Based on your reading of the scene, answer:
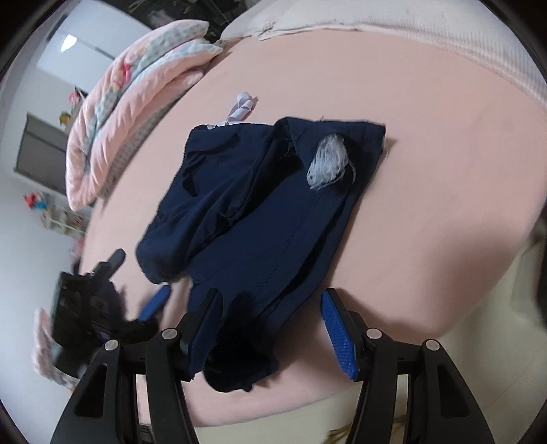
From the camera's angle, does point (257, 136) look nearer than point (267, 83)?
Yes

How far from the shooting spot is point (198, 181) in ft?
0.816

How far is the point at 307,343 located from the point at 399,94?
0.241m

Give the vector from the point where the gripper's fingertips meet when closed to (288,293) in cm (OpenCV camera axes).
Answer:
(0.9, 0.1, 0.9)

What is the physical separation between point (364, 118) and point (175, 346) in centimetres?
22.2

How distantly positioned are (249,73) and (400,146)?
14.41 inches

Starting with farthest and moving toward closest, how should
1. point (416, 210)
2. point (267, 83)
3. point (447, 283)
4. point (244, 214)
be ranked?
point (267, 83), point (244, 214), point (416, 210), point (447, 283)

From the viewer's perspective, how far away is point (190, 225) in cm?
20.0

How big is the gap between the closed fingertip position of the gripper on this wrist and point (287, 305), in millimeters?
13

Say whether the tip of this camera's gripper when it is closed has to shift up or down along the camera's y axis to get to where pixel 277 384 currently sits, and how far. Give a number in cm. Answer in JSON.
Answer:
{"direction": "down", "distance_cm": 7.8}

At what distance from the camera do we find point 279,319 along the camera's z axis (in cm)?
13.3

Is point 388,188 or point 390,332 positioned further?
point 388,188

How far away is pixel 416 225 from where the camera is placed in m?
0.116

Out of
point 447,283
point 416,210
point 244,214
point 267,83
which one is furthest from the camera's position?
point 267,83

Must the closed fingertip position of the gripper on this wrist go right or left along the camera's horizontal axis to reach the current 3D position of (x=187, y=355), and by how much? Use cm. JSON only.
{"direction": "left", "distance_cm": 3.6}

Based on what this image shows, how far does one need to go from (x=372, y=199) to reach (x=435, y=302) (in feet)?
0.274

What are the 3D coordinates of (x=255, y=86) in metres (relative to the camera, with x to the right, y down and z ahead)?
(-0.032, -0.263, 0.297)

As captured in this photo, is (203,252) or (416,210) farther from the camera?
(203,252)

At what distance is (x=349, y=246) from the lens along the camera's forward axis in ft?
0.457

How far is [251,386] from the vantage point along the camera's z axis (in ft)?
0.458

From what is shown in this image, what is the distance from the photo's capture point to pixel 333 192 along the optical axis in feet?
0.470

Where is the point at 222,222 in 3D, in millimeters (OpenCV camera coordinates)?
(-48, -14, 192)

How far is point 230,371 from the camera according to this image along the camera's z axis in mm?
131

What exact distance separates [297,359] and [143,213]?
414 mm

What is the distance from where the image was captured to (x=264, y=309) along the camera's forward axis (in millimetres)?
137

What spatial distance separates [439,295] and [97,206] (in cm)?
162.1

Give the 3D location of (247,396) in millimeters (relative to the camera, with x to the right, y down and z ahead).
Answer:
(-23, 138, 143)
